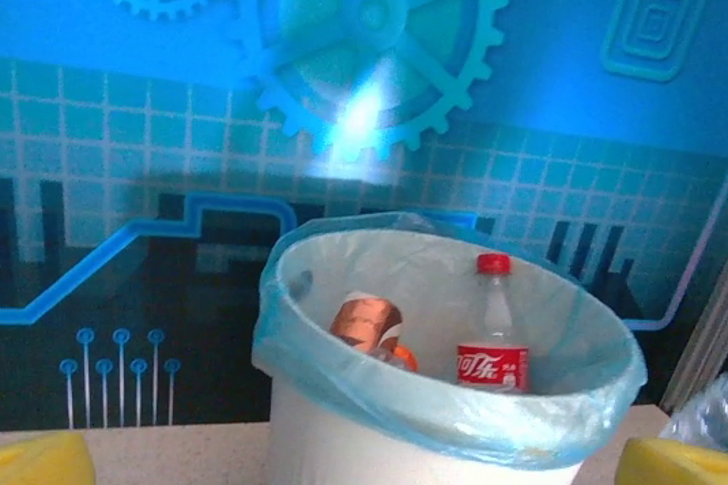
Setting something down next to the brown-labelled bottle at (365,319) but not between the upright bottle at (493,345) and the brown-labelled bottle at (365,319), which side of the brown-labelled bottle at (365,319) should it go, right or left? left
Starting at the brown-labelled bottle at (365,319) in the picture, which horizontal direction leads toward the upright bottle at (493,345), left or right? right
